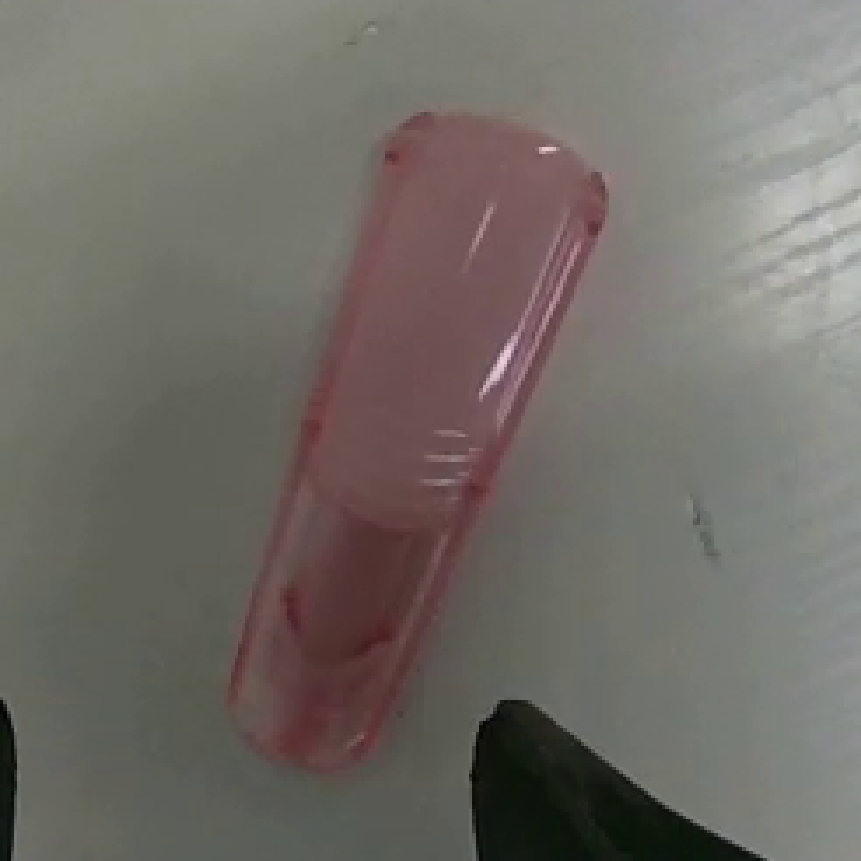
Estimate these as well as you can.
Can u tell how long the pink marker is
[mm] around 85 mm
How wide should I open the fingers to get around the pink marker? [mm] around 24 mm
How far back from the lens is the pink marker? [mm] around 160 mm
